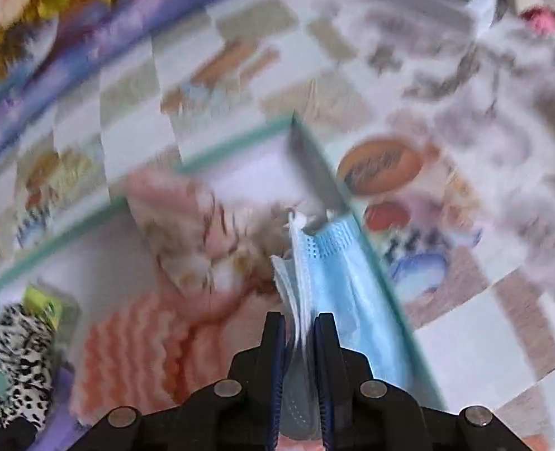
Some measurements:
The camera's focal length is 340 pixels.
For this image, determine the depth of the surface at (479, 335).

About 15.1cm

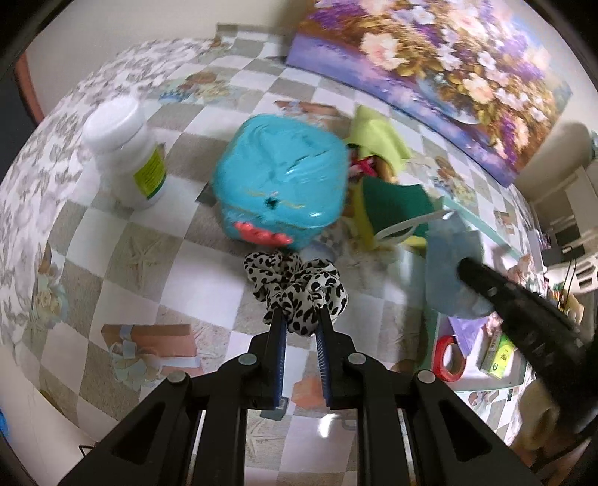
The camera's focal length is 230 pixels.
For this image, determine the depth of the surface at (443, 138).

About 35.8cm

